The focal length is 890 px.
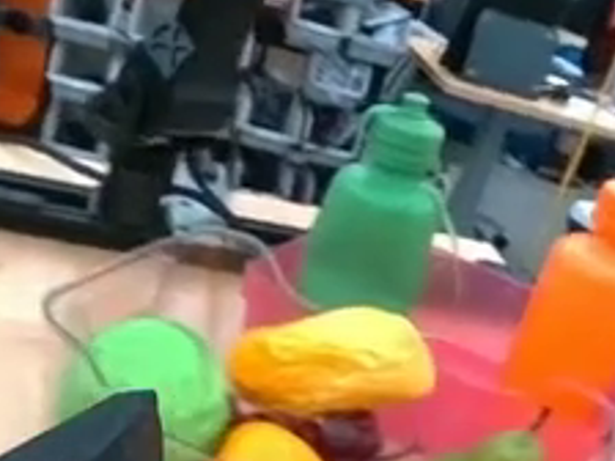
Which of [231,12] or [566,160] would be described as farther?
[566,160]

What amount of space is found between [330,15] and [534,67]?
0.582 meters

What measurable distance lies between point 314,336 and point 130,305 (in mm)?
207

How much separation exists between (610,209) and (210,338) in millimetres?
281

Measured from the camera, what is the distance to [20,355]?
0.539 metres

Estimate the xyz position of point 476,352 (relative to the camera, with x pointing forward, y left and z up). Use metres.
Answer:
(0.651, -0.127, -0.091)

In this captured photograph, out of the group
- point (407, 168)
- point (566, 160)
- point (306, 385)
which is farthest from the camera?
point (566, 160)

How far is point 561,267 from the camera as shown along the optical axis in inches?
22.52

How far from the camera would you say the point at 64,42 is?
2.396m

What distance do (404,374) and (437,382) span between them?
71mm

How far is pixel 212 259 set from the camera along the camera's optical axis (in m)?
0.716

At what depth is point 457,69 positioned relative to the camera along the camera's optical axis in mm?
2400

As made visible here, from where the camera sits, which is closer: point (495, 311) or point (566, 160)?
point (495, 311)

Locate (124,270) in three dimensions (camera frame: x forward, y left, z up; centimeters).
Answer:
(67.3, 13.6, -3.1)

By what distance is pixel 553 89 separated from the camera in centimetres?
254.6

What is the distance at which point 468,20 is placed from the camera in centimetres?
235.6

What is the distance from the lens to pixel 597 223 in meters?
0.566

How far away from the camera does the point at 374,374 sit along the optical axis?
0.443 metres

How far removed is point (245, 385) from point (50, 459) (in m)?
0.392

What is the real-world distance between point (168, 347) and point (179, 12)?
11.92 inches

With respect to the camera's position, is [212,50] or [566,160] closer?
[212,50]

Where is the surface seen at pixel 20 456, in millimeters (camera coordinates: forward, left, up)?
(85, 27, -22)

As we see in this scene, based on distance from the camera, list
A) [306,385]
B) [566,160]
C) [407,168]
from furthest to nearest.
[566,160]
[407,168]
[306,385]
